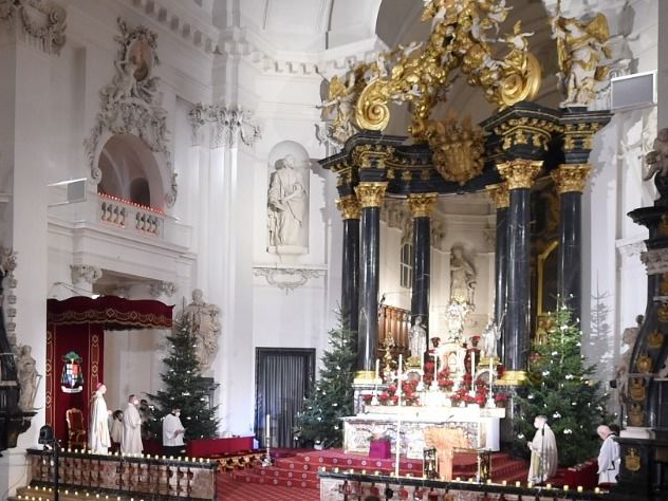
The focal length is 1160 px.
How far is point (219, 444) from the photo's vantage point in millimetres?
16255

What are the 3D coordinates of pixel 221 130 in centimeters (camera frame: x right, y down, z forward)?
(-187, -198, 1907)

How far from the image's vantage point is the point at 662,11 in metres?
11.1

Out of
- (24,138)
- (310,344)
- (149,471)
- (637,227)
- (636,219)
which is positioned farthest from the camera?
(310,344)

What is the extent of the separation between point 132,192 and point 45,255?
411cm

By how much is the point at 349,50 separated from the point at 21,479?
10.1 meters

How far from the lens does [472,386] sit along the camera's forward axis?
17256 mm

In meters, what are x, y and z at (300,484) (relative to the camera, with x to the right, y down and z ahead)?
(-0.45, 3.06, 15.26)

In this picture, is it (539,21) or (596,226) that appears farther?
(539,21)

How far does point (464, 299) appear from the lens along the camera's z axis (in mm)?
22820

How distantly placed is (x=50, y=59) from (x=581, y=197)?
8.17 meters

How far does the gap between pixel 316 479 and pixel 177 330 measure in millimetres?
4007

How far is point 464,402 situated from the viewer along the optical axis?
55.4ft

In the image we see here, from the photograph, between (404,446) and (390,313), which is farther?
(390,313)

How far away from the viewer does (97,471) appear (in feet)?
42.3

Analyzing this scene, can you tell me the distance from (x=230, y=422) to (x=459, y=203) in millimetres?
7095

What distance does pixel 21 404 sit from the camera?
13.8 meters

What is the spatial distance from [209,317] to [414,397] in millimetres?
3602

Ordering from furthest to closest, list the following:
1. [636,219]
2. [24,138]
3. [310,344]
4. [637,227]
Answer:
[310,344], [637,227], [24,138], [636,219]

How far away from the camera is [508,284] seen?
17668 mm

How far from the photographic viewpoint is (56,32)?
15.2 metres

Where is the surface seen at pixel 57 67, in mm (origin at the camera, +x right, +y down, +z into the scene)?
(-3817, -2551, 15661)
